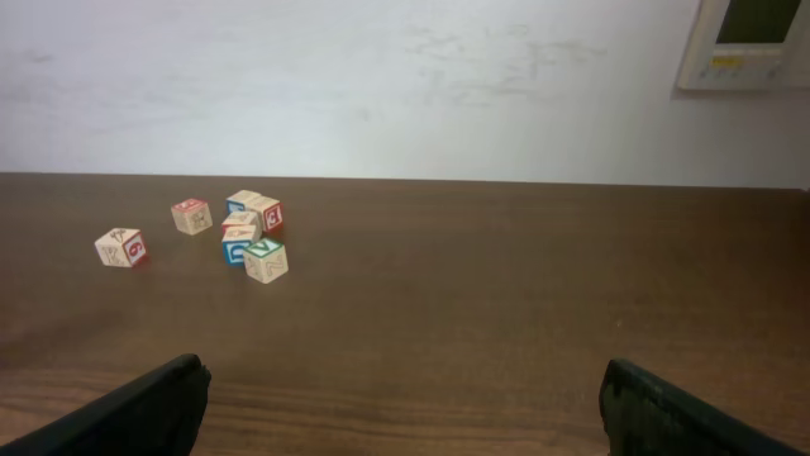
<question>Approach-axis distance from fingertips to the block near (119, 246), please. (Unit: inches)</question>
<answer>11.6 inches.</answer>
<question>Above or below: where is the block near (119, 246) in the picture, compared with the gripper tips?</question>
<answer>Above.</answer>
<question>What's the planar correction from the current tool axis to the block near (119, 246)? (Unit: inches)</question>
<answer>11.4 inches to the left and 4.7 inches down.</answer>
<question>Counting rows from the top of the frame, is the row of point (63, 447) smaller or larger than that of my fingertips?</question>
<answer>Larger.</answer>
